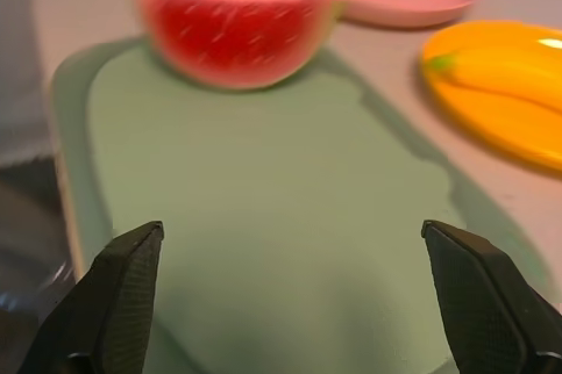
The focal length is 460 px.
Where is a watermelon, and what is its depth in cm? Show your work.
Pixel: (229, 38)
Edges: (148, 34), (321, 43)
Size in pixels = √((321 − 148)² + (43 − 34)²) = 173 px
Physical size ≈ 11.4 cm
Depth = focal length × physical size / size in pixels = 460 × 11.4 / 173 = 30.3 cm
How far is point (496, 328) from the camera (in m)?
0.09
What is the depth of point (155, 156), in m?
0.27
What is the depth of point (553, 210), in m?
0.26
